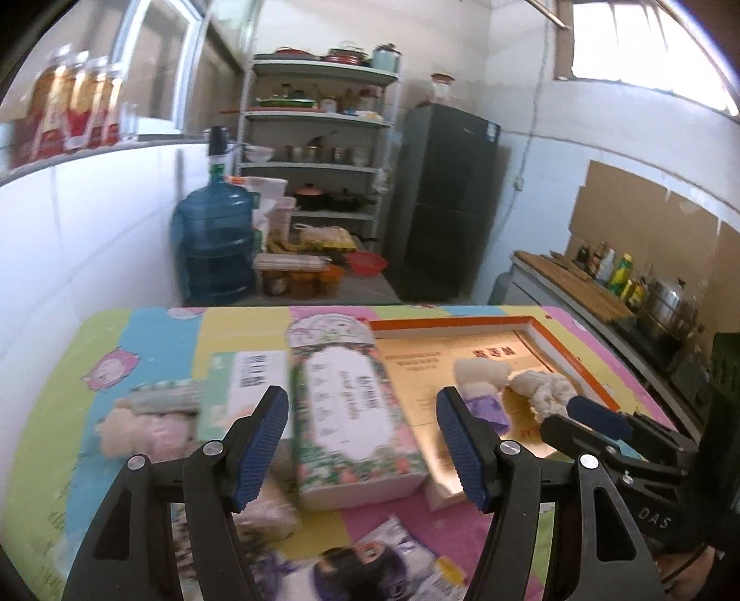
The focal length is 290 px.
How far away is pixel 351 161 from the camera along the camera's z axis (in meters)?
1.897

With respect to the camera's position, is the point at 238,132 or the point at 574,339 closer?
the point at 574,339

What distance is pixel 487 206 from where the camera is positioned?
1.876 m

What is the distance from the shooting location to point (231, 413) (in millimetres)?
167

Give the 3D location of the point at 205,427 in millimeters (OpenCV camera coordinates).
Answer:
(-104, 72, 155)

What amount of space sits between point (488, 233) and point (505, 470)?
2.308 metres

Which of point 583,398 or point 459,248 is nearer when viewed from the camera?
point 583,398

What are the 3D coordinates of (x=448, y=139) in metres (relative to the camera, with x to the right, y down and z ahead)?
(0.539, -1.140, 1.527)

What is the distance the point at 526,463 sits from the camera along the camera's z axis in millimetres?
64

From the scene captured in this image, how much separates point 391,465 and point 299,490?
6.1cm

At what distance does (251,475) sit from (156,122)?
3.430 feet

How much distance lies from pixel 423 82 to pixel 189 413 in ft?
8.298

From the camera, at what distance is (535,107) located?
133.1 centimetres

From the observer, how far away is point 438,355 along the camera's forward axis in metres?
0.353

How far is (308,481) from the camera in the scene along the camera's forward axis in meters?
0.150

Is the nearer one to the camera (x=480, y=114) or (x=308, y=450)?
(x=308, y=450)

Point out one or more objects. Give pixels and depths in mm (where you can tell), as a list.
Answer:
- pale pink soft toy (139,432): 163 mm
- printed packet (370,567)
- floral box (352,407): 198 mm

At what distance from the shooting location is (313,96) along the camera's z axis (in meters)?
1.589
